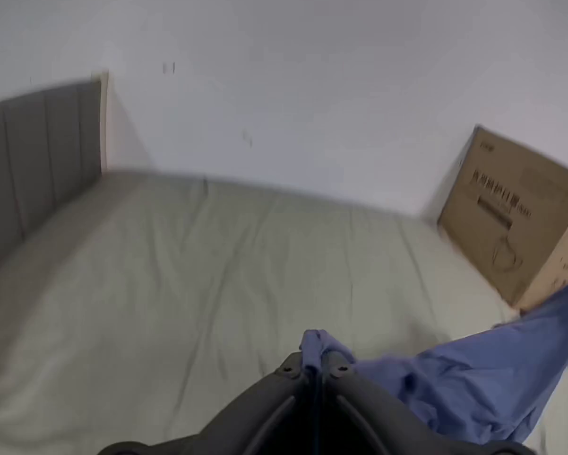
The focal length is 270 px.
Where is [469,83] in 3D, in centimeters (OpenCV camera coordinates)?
(75.0, -62.4, 84.0)

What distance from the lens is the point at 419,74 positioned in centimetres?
84.3

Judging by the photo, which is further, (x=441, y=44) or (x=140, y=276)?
(x=441, y=44)

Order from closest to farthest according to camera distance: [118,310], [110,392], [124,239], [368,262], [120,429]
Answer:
1. [120,429]
2. [110,392]
3. [118,310]
4. [124,239]
5. [368,262]

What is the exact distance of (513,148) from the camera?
0.73 meters

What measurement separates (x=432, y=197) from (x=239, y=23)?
1.07 meters

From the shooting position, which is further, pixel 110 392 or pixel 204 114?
pixel 204 114

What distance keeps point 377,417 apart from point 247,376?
370mm

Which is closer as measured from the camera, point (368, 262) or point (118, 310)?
point (118, 310)

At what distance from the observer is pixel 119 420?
0.861 feet

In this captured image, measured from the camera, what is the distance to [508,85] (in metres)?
0.82

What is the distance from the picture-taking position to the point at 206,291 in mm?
515

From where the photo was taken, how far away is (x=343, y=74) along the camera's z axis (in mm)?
852

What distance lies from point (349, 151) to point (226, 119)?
480mm

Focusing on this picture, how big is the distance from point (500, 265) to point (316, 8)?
1.11 m

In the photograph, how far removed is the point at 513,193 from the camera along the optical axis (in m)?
0.72

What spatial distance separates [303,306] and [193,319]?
0.711 feet

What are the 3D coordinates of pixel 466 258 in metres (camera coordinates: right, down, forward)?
(0.713, 0.113, 0.888)

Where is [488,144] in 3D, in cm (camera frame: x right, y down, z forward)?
(83.6, -36.5, 86.8)

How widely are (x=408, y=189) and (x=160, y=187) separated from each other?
1.00 metres

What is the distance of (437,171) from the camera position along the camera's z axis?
104.8cm

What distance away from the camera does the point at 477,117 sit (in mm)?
914

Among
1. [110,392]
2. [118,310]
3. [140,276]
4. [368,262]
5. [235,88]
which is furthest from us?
[235,88]
